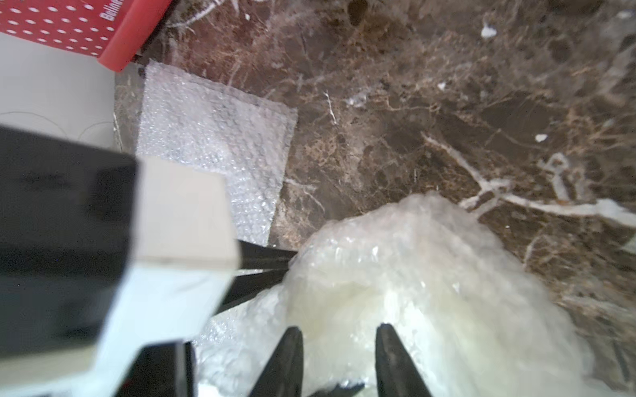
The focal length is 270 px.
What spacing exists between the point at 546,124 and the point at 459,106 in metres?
0.040

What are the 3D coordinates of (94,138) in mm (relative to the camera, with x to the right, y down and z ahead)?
(-413, -106, 531)

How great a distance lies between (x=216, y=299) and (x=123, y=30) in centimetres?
40.2

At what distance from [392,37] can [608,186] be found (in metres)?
0.131

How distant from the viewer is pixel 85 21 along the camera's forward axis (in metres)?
0.319

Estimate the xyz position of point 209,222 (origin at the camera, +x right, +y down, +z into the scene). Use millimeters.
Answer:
(-25, 5, 64)

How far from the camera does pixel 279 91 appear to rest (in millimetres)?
228

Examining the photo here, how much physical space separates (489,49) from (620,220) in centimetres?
9.3

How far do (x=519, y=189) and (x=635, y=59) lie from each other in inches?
2.50

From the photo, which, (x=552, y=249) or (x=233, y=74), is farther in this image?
(x=233, y=74)

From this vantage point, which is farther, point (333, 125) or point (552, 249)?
point (333, 125)

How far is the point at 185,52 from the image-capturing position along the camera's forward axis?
12.65 inches

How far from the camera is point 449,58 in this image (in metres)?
0.141

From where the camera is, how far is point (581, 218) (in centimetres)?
11.2

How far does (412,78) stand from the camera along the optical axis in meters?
0.155

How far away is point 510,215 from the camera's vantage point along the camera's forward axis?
0.424 ft

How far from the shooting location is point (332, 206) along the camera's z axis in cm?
20.1

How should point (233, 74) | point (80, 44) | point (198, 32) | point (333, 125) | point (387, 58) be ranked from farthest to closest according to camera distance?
point (80, 44)
point (198, 32)
point (233, 74)
point (333, 125)
point (387, 58)

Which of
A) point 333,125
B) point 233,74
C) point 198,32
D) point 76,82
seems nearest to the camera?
point 333,125

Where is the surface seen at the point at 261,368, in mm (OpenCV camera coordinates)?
(-27, 77, 136)

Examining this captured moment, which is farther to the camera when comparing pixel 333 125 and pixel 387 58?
pixel 333 125

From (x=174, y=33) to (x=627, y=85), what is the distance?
40.9 centimetres

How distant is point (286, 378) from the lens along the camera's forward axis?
0.073 meters
